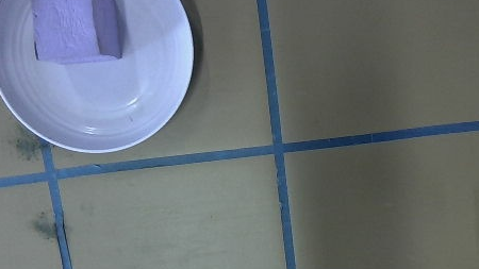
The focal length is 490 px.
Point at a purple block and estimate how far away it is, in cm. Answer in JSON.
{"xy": [75, 16], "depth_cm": 42.9}
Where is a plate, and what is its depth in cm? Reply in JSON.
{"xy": [98, 106], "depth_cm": 50.1}
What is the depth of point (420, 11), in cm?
49.2
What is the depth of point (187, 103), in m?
0.505
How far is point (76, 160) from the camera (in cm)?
51.3
